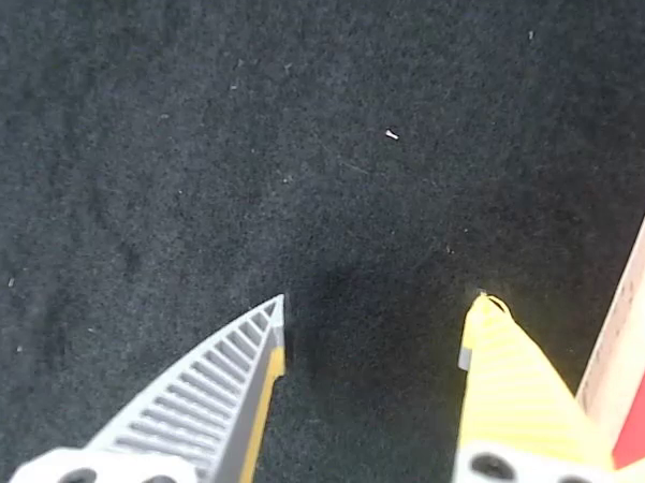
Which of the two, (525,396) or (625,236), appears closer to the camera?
(525,396)

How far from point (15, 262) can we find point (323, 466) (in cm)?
10.3

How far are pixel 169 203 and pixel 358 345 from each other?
6.6cm

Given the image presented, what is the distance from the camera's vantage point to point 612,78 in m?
0.134

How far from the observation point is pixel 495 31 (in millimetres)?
133

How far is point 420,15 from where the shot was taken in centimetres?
13.2

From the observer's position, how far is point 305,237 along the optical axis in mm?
135

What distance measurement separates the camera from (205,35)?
132mm

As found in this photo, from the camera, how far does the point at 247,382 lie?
0.094m

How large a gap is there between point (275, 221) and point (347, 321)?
0.112ft

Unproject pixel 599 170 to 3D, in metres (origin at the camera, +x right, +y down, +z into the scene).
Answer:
(0.076, -0.020, 0.135)

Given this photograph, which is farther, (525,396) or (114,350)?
(114,350)

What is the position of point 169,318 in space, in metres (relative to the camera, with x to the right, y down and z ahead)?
(-0.043, 0.021, 0.136)

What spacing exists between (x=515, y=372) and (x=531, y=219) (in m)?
0.052

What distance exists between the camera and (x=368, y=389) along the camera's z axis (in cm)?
13.7

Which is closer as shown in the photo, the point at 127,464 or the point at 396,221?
the point at 127,464

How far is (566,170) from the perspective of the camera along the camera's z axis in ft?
0.443

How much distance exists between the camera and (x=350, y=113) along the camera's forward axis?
0.438 ft

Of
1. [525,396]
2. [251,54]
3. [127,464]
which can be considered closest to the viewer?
[127,464]

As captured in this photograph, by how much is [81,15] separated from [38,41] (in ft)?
0.045

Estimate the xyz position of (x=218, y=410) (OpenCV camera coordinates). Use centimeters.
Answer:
(-1.9, 3.0, 8.8)

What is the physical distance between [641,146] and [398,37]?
0.073 meters

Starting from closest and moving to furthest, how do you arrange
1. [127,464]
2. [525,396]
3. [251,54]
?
[127,464] → [525,396] → [251,54]
